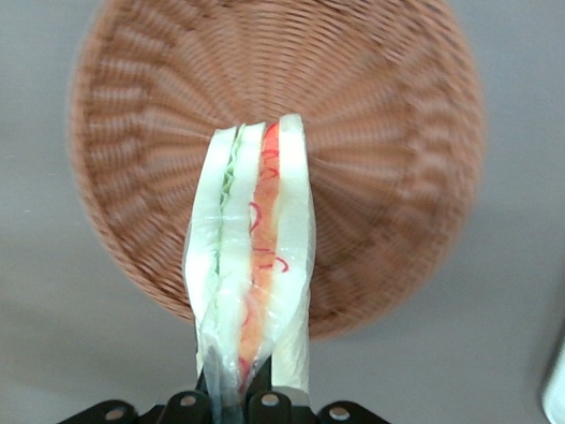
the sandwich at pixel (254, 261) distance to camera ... 0.17 m
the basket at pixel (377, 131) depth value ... 0.31 m
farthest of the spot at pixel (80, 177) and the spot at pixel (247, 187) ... the spot at pixel (80, 177)
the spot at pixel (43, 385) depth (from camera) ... 0.44 m
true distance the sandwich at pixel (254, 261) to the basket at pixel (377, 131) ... 0.19 m
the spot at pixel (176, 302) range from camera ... 0.33 m
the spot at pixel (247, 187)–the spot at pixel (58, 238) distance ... 0.29 m
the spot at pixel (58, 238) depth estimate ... 0.40 m
